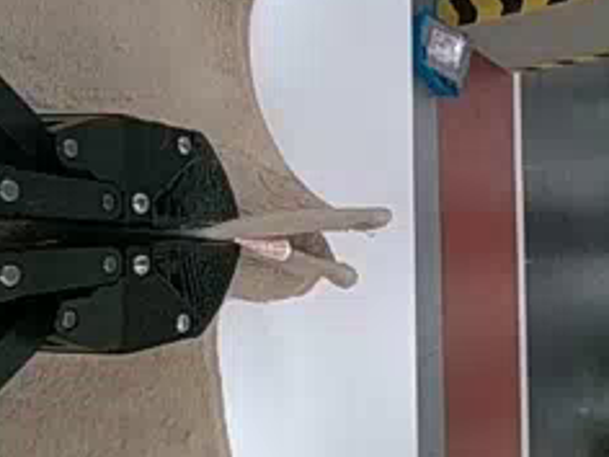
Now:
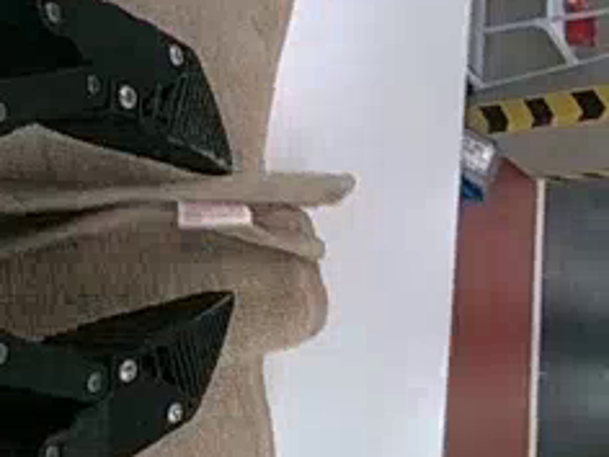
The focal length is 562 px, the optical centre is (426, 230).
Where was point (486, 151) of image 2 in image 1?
[457, 43]
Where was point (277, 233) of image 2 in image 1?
moved
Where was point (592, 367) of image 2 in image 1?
[577, 256]
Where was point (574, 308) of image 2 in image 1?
[557, 201]
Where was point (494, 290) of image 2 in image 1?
[476, 185]
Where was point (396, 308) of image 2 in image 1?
[359, 145]
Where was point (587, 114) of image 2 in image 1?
out of view
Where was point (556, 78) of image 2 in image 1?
out of view
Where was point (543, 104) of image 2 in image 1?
out of view
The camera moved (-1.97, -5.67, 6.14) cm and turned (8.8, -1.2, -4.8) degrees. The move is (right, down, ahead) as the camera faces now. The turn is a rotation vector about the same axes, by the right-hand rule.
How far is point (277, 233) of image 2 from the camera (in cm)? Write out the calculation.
Match in image 1: it moved, so can't triangulate
Depth by eye ≈ 28.8 cm
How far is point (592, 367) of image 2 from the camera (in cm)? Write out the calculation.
Match in image 1: (577, 256)
Lens distortion: small
With the camera's turn undone = (577, 256) rotated by (-8.8, 1.2, 4.8) degrees = (587, 358)
Disparity in y = 358 - 367 = -9 px, too small to triangulate
Depth by eye ≈ 389.5 cm
